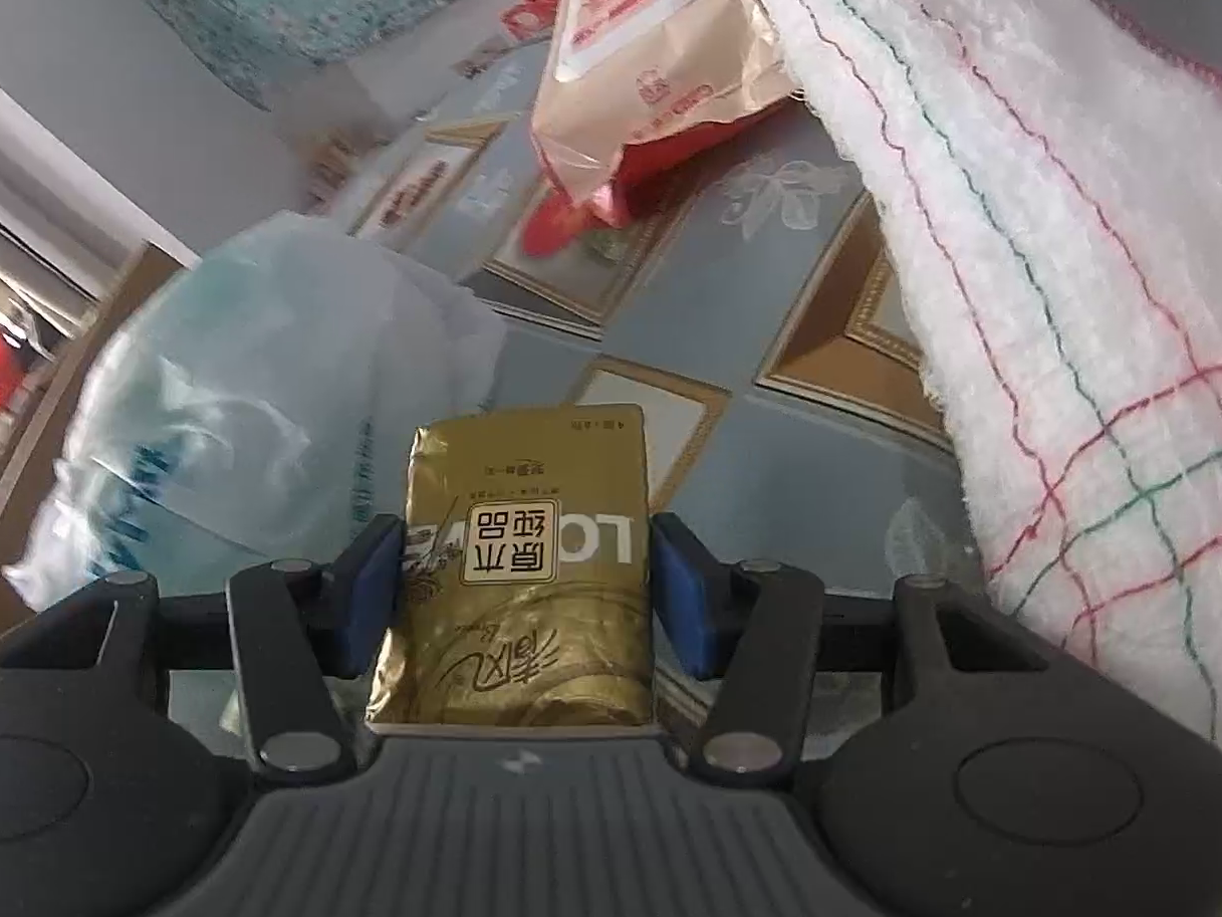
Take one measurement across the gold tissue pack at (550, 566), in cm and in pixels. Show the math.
True size: about 3.9 cm
Edges: (404, 569), (646, 565)
Size in pixels = sqrt((646 - 404)^2 + (569 - 565)^2) = 242 px
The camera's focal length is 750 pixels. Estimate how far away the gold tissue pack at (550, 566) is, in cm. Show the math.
Distance = focal length * true size / size in pixels = 750 * 3.9 / 242 = 12.1 cm
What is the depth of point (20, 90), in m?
1.436
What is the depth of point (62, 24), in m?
1.551
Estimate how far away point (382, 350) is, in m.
0.237
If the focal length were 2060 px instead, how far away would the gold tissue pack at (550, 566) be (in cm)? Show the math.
Distance = focal length * true size / size in pixels = 2060 * 3.9 / 242 = 33.2 cm
